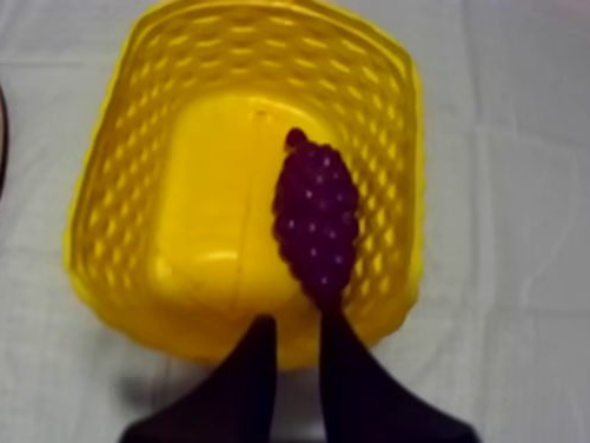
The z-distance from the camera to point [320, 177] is 0.286 metres.
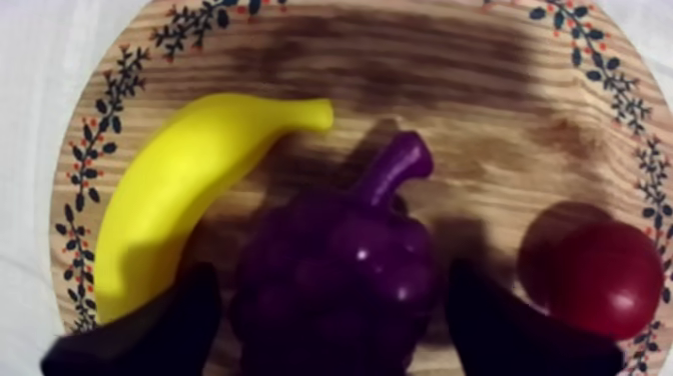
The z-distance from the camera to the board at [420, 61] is 0.135 metres.
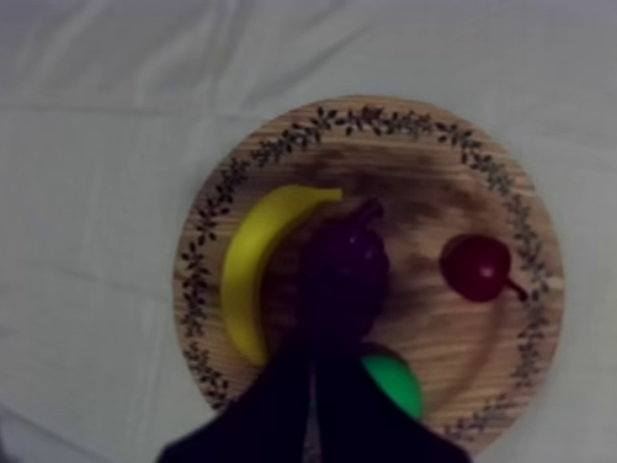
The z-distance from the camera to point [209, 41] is 0.412 metres.
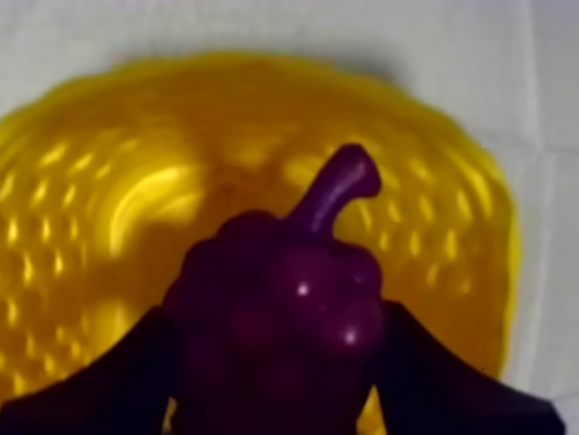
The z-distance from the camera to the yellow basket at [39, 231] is 0.152 metres.
